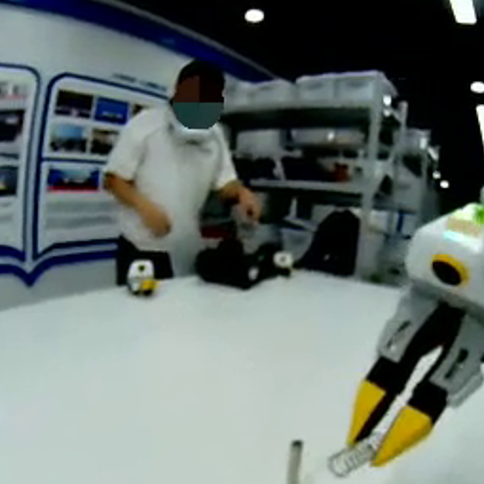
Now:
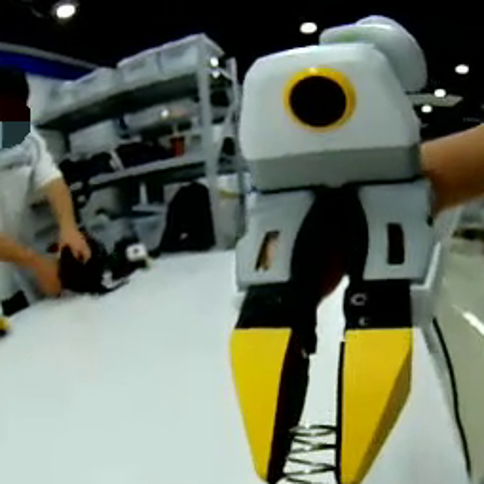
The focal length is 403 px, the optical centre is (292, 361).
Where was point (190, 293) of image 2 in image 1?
[326, 309]
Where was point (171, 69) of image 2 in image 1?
[347, 98]
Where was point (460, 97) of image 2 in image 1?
out of view
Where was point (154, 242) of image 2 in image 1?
[298, 254]
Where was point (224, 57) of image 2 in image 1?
[397, 99]
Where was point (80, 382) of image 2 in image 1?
[225, 353]
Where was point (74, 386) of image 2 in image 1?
[219, 355]
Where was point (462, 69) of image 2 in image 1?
out of view
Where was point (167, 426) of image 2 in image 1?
[300, 406]
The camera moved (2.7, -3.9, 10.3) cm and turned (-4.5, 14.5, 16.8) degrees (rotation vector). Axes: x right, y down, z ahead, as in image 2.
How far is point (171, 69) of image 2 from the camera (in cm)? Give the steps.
Same point in image 1: (347, 98)
Lens distortion: too large to triangulate
Depth ~ 186.8 cm
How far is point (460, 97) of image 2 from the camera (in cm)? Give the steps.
Same point in image 1: out of view, so can't triangulate
Depth ~ 465.6 cm
